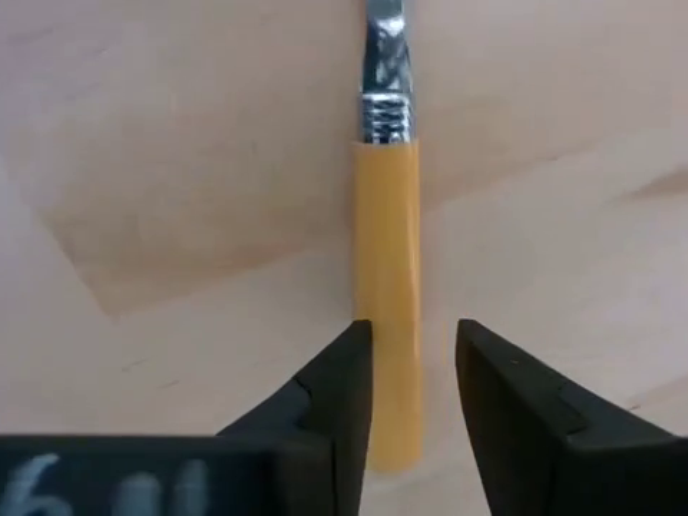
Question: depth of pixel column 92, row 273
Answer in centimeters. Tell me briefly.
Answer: Roughly 11.0 cm.

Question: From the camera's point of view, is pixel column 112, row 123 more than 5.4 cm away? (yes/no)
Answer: yes

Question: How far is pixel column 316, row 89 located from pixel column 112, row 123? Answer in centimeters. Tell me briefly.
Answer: Looks like 4.2 cm.

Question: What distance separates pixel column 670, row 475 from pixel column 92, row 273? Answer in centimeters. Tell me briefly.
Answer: Just about 11.3 cm.

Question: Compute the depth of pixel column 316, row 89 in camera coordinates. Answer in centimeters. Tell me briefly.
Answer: It's about 9.8 cm away.

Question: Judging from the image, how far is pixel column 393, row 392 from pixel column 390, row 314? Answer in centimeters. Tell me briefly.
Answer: Just about 2.1 cm.

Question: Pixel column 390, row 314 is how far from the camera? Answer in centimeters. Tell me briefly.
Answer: Depth: 11.1 cm.

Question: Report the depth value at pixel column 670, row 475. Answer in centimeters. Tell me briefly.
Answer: About 3.9 cm from the camera.

